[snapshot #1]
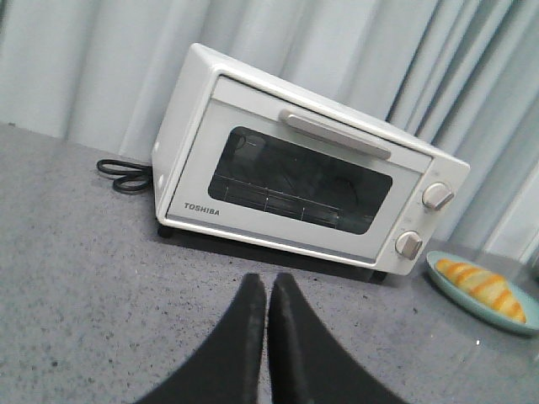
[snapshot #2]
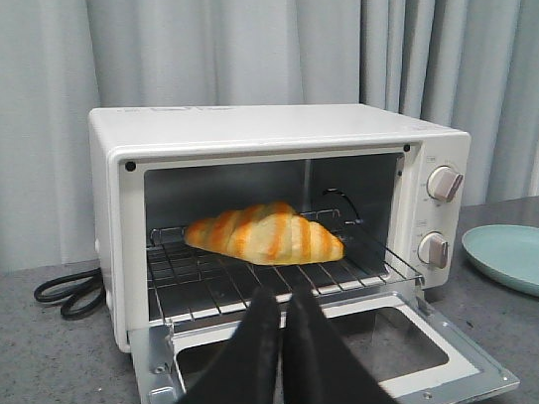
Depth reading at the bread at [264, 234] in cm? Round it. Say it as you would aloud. Forty-five centimetres
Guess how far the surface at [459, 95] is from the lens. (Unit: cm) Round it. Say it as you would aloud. Eighty-five centimetres
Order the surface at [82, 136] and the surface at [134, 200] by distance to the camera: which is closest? The surface at [134, 200]
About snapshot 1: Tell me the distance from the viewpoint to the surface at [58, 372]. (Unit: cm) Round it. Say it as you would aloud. Twenty-seven centimetres
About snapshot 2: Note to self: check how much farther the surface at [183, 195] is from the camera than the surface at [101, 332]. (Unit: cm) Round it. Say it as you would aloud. Twelve centimetres
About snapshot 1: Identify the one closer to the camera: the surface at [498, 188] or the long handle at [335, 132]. The long handle at [335, 132]
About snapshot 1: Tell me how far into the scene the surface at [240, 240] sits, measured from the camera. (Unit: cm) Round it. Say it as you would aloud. Forty-eight centimetres
